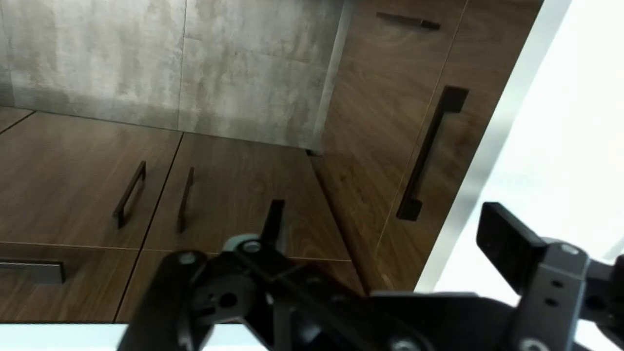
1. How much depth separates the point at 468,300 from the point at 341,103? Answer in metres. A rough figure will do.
About 0.95 m
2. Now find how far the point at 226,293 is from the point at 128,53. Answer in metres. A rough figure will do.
About 1.15 m
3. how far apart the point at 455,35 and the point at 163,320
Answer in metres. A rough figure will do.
About 0.57 m
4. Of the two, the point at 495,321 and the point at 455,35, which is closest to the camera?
The point at 495,321
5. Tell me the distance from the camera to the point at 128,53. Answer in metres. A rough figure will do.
About 1.06 m
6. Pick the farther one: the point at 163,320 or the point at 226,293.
The point at 226,293
